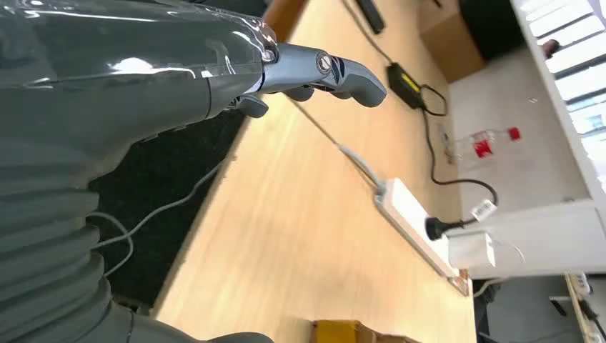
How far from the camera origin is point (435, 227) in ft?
1.854
